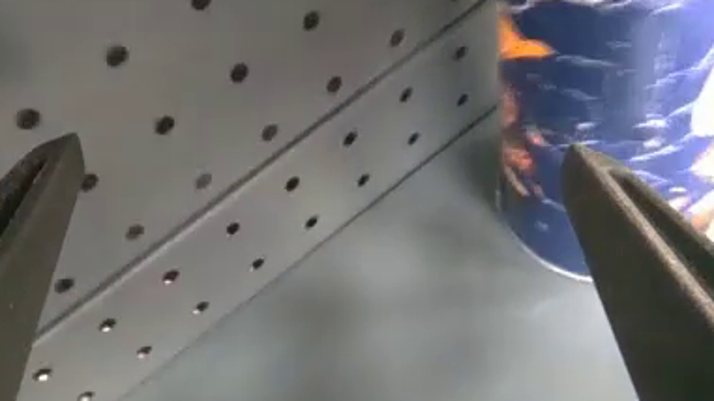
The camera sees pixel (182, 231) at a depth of 17.7 centimeters.
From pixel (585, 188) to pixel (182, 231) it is 10.9 centimeters.
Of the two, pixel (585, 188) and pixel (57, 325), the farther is pixel (57, 325).
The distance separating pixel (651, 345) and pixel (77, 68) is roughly 12.1 centimeters.
